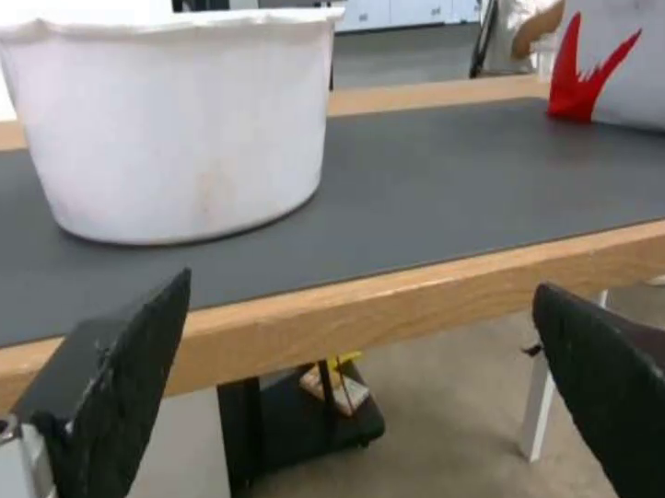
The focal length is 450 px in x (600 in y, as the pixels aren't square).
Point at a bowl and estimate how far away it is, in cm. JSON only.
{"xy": [169, 121], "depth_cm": 23.7}
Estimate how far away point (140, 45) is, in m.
0.216
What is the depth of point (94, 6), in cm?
71.7
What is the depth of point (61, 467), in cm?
7.9
